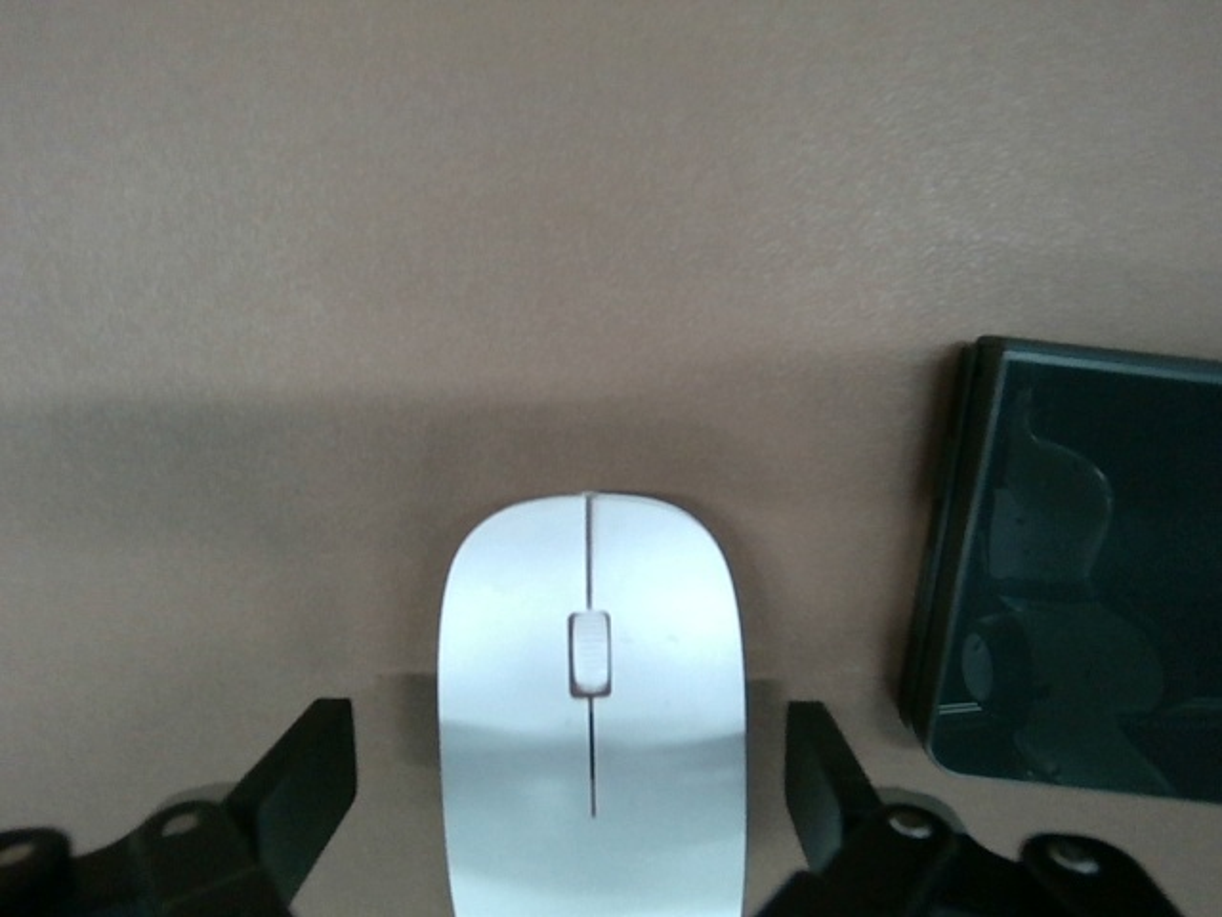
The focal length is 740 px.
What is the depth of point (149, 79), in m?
0.136
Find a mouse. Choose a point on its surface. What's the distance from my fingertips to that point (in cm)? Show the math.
Where the fingertips would meet: pixel (570, 746), depth ≈ 16.4 cm
Mouse: pixel (592, 682), depth ≈ 13.0 cm
Forward = object depth - fingertip depth = 13.0 - 16.4 = -3.4 cm
Right of the fingertips ≈ 0.6 cm
Down from the fingertips ≈ -2.4 cm
Straight-line distance = √(forward² + right² + down²) = √((-3.4)² + 0.6² + (-2.4)²) = 4.2 cm
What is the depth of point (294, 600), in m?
0.153
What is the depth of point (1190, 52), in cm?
13.4
